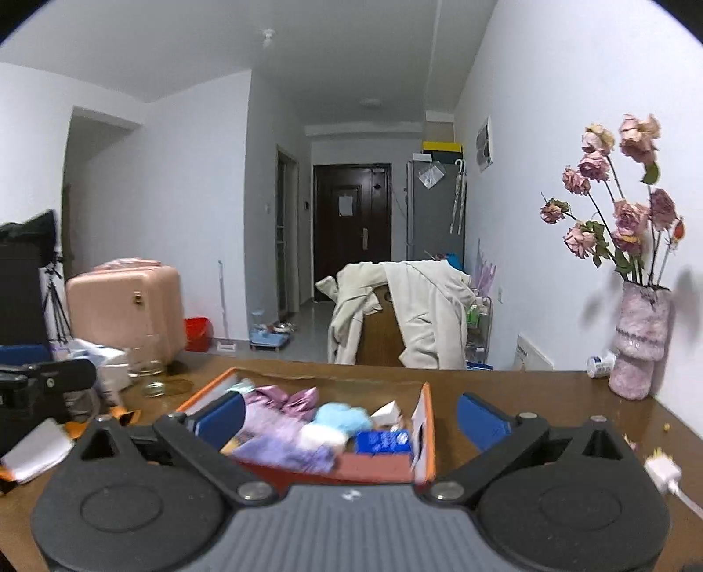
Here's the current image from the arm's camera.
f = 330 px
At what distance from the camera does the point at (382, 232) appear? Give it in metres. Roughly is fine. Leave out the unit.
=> 4.8
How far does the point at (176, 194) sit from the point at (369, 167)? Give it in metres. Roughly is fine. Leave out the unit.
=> 2.9
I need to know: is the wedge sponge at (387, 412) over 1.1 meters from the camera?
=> No.
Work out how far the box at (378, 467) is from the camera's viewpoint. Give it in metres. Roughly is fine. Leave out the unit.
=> 0.4
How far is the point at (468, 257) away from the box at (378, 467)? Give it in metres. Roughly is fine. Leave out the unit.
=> 2.8
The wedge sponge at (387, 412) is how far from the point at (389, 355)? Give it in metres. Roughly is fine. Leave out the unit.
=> 0.8
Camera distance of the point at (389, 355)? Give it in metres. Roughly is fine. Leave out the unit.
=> 1.3
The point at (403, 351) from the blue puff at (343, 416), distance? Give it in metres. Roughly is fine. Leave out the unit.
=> 0.8
